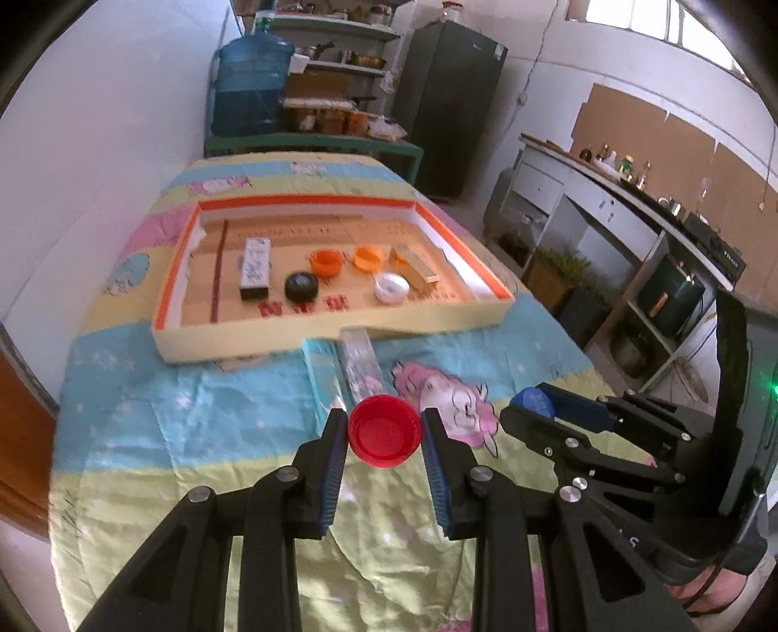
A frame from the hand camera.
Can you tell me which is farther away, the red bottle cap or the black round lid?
Farther: the black round lid
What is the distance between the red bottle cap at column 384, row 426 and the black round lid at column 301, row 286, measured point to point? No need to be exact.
Looks like 15 cm.
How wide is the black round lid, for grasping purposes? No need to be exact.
Close to 3 cm.
